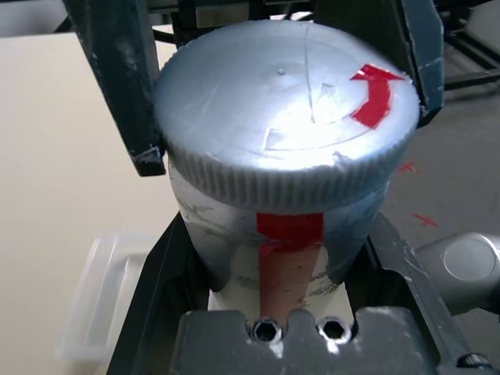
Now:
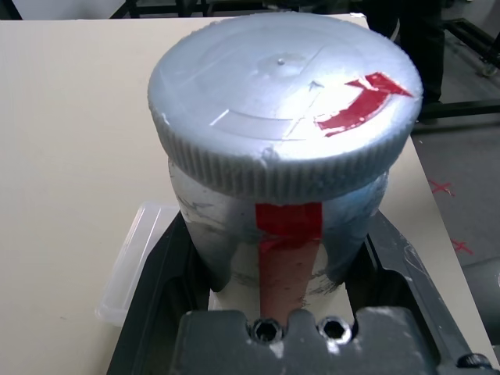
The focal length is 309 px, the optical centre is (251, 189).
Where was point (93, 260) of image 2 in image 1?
[51, 299]
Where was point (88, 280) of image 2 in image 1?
[48, 321]
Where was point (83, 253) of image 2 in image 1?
[40, 293]
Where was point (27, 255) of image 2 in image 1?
out of view
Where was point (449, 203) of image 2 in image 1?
[414, 181]
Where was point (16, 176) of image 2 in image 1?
out of view
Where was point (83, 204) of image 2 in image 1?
[38, 241]
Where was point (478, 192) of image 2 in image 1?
[440, 167]
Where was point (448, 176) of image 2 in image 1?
[411, 154]
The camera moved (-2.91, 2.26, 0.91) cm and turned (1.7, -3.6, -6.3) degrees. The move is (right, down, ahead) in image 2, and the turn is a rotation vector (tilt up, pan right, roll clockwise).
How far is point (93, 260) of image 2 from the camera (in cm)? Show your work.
Match in image 1: (51, 299)
Lens distortion: small
Corrected for the turn = (51, 299) rotated by (-1.7, 3.6, 6.3) degrees = (65, 284)
Parallax in x = 65 − 93 = -28 px
Pixels from centre = 65 − 251 = -186 px
Depth = (focal length × move right − pixels from centre × move ahead) ÷ parallax = (309 × (-2.91) − (-186) × 0.91) ÷ (-28) = (-899.19 − (-169.26)) ÷ (-28) = -729.93 ÷ (-28) = 26.1 cm
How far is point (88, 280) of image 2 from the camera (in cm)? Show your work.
Match in image 1: (48, 321)
Lens distortion: small
Corrected for the turn = (48, 321) rotated by (-1.7, 3.6, 6.3) degrees = (59, 305)
Parallax in x = 59 − 88 = -29 px
Pixels from centre = 59 − 251 = -192 px
Depth = (focal length × move right − pixels from centre × move ahead) ÷ parallax = (309 × (-2.91) − (-192) × 0.91) ÷ (-29) = (-899.19 − (-174.72)) ÷ (-29) = -724.47 ÷ (-29) = 25.0 cm
